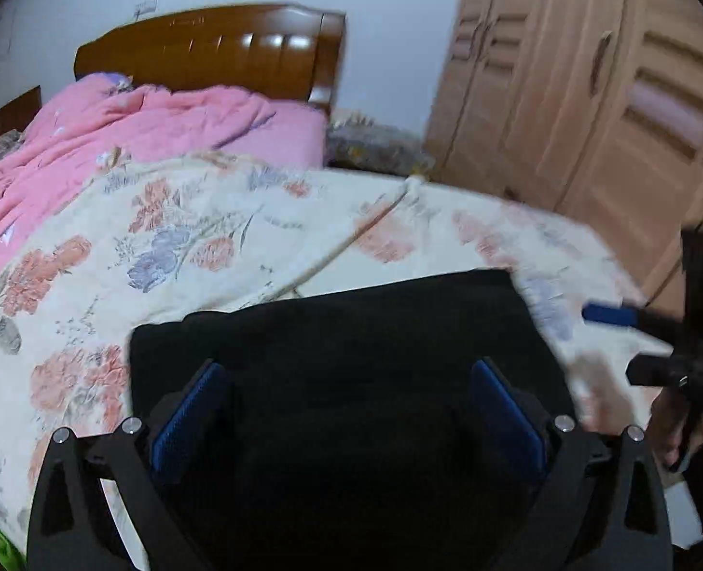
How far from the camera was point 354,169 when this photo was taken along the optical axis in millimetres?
1403

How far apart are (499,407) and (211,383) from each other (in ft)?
0.329

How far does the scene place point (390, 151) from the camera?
133.6 centimetres

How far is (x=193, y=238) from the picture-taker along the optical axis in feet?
1.016

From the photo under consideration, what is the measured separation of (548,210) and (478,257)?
574mm

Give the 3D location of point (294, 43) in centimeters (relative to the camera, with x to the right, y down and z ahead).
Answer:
(-28.9, -122.1, 112.0)

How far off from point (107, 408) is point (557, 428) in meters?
0.267

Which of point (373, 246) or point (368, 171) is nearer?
point (373, 246)

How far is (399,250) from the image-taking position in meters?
0.344

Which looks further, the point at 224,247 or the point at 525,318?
the point at 224,247

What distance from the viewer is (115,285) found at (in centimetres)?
24.2

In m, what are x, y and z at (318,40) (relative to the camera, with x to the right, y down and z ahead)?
(-0.167, -1.239, 1.132)

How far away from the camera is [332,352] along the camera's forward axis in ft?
0.525

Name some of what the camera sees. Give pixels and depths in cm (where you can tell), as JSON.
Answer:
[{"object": "brown wooden headboard", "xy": [215, 48], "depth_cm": 105.9}, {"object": "floral sheet", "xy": [158, 260], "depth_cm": 27.8}, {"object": "light wooden wardrobe", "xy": [592, 96]}, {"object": "crumpled pink quilt", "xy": [124, 131], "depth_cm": 64.3}, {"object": "black pants", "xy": [351, 318], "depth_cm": 18.1}]

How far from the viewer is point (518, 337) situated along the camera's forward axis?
8.22 inches

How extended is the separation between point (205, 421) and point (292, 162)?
791 millimetres

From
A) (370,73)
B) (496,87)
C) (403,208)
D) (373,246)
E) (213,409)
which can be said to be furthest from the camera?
(370,73)

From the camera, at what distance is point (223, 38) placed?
3.410 ft
